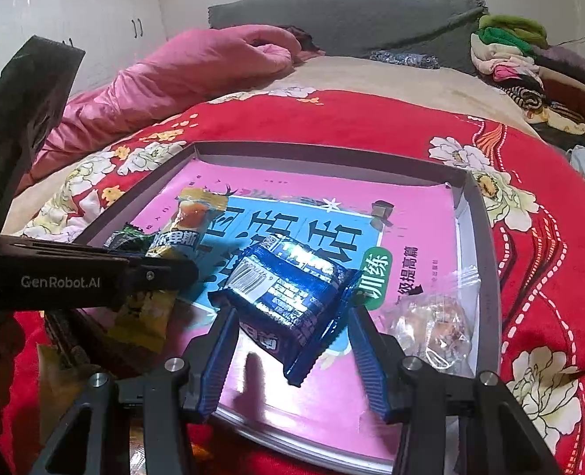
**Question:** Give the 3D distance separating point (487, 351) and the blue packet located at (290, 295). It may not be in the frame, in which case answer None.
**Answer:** 102mm

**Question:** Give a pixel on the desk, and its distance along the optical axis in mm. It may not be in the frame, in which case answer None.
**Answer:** None

